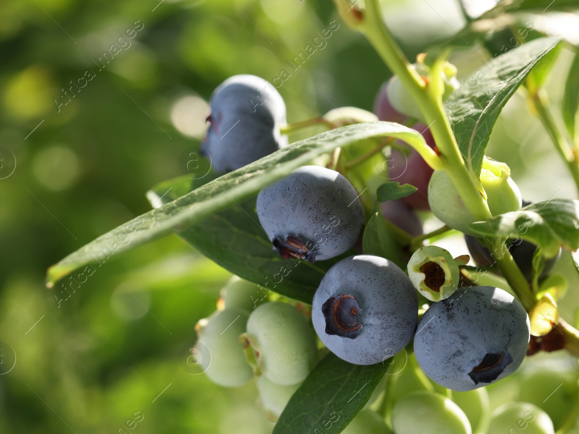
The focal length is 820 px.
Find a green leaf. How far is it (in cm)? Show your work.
Pixel: (219, 193)
Opposite edges: (47, 274), (398, 124)
Apparent size = sqrt((398 - 47)^2 + (274 - 124)^2) = 382 px
Physical size: about 4.1 cm
Distance from the camera = focal length * physical size / apparent size = 820 * 4.1 / 382 = 8.8 cm
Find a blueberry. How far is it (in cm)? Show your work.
Pixel: (472, 337)
Opposite edges: (418, 363), (526, 313)
Apparent size = sqrt((526 - 418)^2 + (363 - 313)^2) = 119 px
Physical size: about 1.4 cm
Distance from the camera = focal length * physical size / apparent size = 820 * 1.4 / 119 = 9.6 cm
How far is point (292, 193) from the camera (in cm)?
10.4
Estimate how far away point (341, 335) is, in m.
0.103
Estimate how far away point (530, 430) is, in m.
0.124
